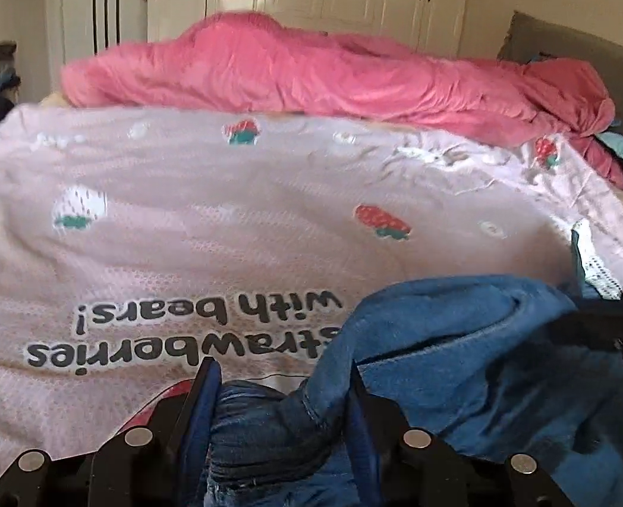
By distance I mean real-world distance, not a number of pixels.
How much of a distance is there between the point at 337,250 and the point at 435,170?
0.300 m

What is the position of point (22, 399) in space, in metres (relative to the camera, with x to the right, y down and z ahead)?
(-0.164, 0.081, 0.148)

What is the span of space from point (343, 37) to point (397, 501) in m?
1.533

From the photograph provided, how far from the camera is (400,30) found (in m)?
2.381

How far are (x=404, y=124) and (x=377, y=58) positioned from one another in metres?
0.190

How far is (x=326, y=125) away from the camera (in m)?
0.552

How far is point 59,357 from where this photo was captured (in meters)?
0.178

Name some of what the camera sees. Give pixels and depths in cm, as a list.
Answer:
- crumpled pink duvet [336,75]: 69.1 cm
- lilac strawberry-print sheet [157,210]: 31.2 cm

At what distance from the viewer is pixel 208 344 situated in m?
0.213

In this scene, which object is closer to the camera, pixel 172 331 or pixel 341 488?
pixel 341 488

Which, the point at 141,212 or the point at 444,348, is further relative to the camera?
the point at 141,212

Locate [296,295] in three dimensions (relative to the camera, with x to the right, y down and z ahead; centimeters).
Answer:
(-1.1, 2.9, 25.7)

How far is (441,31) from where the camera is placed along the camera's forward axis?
2.419 meters

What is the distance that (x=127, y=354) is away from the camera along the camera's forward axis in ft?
0.633

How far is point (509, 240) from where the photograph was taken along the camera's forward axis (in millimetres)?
393

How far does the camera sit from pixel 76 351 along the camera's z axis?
0.606 feet

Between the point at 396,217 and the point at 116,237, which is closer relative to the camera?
the point at 116,237

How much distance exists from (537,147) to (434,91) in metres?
0.267
